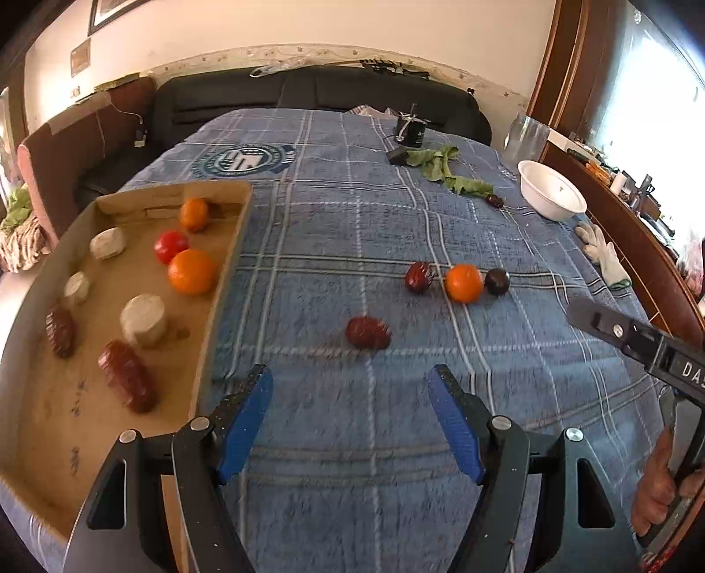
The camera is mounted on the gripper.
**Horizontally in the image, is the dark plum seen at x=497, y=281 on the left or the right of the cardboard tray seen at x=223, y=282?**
right

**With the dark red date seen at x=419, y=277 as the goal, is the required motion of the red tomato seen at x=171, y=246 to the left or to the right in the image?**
right

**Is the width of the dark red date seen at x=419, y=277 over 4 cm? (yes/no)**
no

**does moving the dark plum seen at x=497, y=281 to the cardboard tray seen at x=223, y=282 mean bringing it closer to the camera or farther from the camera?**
closer

